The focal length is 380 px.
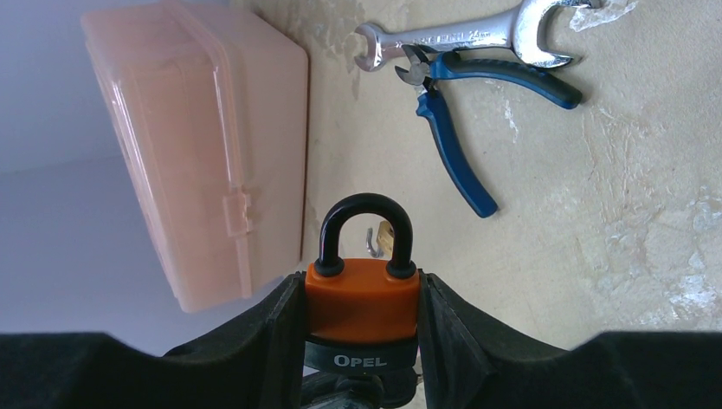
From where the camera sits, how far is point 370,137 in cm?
40.9

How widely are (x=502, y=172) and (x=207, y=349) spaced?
0.258 meters

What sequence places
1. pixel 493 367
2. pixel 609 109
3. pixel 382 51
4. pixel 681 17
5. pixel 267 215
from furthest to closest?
pixel 267 215, pixel 382 51, pixel 609 109, pixel 681 17, pixel 493 367

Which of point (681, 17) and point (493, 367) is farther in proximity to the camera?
point (681, 17)

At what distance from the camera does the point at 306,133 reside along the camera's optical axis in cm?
52.9

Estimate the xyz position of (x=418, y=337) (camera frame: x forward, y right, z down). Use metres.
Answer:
(0.136, 0.021, 0.049)

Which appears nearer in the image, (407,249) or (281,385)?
(281,385)

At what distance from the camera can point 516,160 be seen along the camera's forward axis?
270mm

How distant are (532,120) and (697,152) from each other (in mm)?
91

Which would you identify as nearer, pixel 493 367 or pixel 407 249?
pixel 493 367

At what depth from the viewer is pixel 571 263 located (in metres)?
0.258

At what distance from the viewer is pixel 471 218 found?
323 mm

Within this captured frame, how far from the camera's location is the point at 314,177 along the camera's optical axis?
0.551 metres

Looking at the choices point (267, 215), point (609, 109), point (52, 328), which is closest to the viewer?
point (609, 109)

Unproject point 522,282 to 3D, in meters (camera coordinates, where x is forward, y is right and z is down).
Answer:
(0.298, 0.130, 0.062)

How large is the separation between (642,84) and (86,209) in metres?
0.930

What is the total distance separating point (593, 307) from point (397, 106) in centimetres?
23.2

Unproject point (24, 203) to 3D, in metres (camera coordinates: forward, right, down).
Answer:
(0.749, -0.664, -0.002)

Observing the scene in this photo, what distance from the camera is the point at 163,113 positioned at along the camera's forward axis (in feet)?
1.278

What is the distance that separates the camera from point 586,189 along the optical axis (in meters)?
0.235

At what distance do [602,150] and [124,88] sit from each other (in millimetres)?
403

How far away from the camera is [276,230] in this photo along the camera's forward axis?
59.0 cm

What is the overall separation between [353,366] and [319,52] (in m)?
0.388
